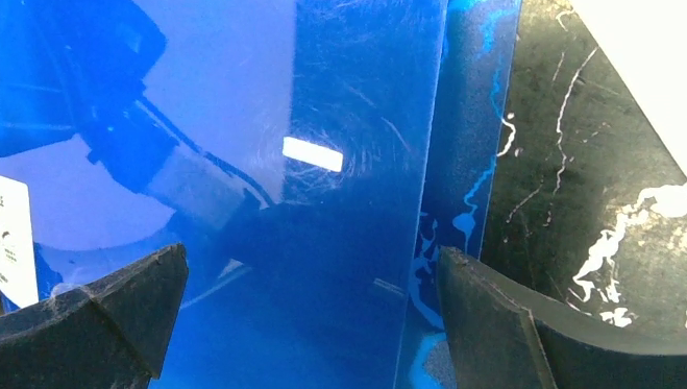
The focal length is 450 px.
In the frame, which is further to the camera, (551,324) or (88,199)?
(88,199)

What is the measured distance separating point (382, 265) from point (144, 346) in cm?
8.3

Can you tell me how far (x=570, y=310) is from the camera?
0.305 ft

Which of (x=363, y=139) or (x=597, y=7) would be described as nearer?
(x=597, y=7)

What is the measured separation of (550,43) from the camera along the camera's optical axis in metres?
0.125

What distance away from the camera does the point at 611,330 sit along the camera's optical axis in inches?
3.18

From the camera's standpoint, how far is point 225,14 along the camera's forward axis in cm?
15.8

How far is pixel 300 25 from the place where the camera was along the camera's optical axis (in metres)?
0.149

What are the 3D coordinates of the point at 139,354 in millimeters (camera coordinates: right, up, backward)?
(-51, -40, -110)

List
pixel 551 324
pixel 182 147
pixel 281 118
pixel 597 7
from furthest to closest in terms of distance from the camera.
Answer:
1. pixel 182 147
2. pixel 281 118
3. pixel 597 7
4. pixel 551 324

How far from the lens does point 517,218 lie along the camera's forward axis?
0.142m

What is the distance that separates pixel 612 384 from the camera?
59mm

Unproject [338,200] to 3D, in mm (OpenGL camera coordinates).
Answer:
(-2, -2, -162)

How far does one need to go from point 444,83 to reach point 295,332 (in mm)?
114

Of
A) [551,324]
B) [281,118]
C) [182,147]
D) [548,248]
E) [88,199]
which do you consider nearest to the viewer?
[551,324]

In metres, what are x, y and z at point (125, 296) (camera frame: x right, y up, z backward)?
(-0.051, -0.024, -0.103)

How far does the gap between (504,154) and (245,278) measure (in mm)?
113

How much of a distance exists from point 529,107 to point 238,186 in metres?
0.107

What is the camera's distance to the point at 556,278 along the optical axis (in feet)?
0.466

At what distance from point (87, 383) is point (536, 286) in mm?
127

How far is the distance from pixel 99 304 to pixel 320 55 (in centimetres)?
9.9

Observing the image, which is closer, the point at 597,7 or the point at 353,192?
the point at 597,7

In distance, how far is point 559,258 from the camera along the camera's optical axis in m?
0.140
